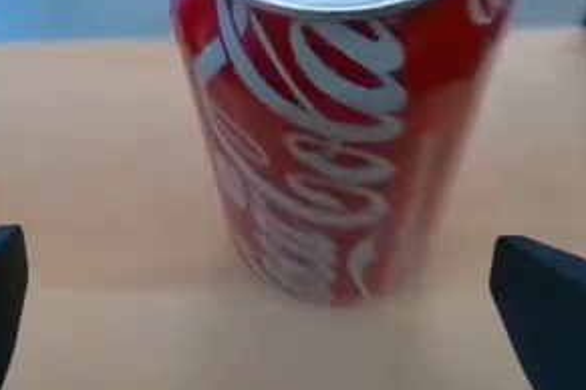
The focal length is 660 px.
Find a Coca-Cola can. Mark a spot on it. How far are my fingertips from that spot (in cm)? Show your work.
Where the fingertips would meet: at (279, 261), depth: about 10.9 cm
Coca-Cola can: at (349, 47), depth: about 11.0 cm
Ahead = object depth - fingertip depth = 11.0 - 10.9 = 0.1 cm
Right of the fingertips: about 1.2 cm
Down from the fingertips: about -3.6 cm
Distance = sqrt(ahead^2 + right^2 + down^2) = sqrt(0.1^2 + 1.2^2 + (-3.6)^2) = 3.8 cm
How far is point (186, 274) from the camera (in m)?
0.21
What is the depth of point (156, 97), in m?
0.25
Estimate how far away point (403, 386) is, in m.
0.18
